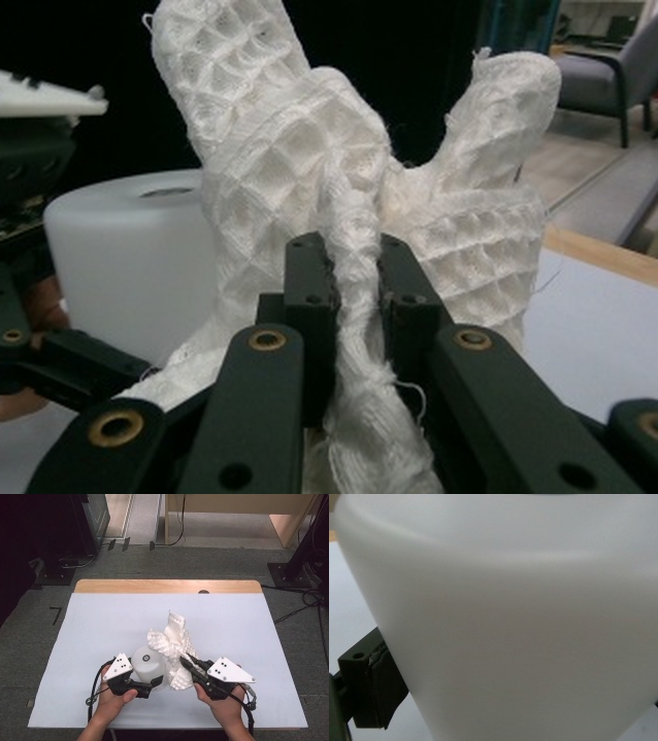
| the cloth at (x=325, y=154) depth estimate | 121 mm |
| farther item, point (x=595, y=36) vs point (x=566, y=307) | point (x=595, y=36) |
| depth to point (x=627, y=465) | 56 mm |
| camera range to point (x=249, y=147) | 114 mm |
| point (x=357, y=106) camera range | 124 mm |
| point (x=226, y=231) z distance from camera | 119 mm |
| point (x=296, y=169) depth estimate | 117 mm |
